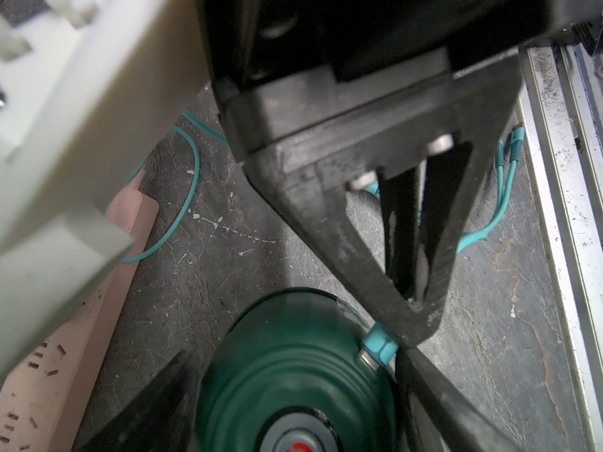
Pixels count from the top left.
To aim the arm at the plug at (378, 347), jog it 3 cm to the right and 1 cm up.
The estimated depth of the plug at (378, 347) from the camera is 8 cm.
